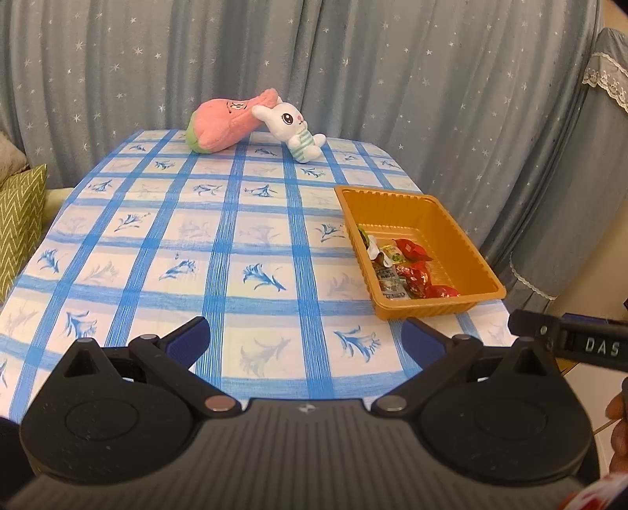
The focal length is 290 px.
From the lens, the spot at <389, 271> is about 399 mm away.
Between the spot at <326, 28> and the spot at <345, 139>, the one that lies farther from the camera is the spot at <345, 139>.
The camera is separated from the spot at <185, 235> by 433 mm.
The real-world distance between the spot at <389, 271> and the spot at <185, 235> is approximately 311 mm.
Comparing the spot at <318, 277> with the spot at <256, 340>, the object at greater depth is the spot at <318, 277>.
